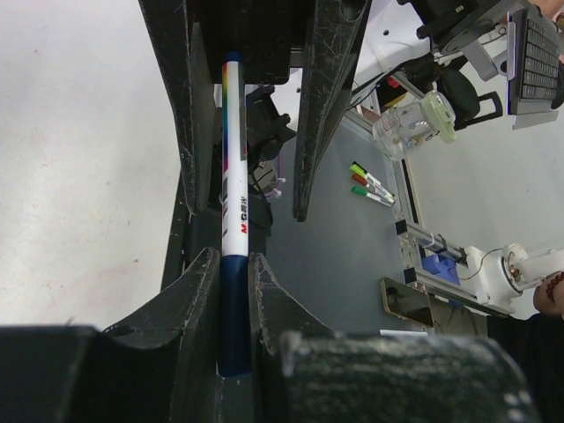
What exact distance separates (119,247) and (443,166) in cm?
244.2

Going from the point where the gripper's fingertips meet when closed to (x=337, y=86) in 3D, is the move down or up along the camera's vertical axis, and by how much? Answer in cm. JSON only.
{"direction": "up", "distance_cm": 6.7}

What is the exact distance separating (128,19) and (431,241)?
2.576ft

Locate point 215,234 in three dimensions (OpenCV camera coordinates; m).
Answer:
(-0.098, 0.034, 0.549)

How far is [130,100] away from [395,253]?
61.3cm

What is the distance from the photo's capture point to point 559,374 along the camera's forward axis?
0.863 metres

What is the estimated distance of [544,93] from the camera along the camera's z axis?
71.8 centimetres

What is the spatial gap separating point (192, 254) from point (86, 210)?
0.147m

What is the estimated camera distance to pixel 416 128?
3.099 feet

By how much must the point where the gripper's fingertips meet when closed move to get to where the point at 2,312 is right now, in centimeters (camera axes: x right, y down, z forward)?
(-25.2, 7.9, 19.3)

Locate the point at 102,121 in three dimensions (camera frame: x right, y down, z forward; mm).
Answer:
(-244, -123, 499)

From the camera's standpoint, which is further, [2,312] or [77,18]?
[77,18]

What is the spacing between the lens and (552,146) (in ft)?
7.049

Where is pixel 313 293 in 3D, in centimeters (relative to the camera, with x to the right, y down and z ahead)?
(5.0, 13.4, 63.3)

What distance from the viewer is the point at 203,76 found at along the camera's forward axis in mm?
156

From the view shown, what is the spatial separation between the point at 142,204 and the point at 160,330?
448 mm

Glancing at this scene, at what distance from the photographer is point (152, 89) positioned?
22.77 inches

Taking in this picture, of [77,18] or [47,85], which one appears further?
[77,18]

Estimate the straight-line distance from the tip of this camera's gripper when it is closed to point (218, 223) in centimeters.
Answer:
41.9

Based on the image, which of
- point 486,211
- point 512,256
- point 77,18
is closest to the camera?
point 77,18

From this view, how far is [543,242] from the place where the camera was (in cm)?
204.2

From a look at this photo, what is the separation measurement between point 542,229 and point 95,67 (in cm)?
223.9

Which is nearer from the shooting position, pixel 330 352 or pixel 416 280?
pixel 330 352

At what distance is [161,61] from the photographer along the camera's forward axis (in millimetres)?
137

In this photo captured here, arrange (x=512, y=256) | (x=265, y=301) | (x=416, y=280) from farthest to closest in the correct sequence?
(x=512, y=256) → (x=416, y=280) → (x=265, y=301)

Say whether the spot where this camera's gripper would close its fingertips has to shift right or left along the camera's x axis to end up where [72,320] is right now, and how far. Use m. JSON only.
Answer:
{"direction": "left", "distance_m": 0.202}

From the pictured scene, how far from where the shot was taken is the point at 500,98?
1.990 m
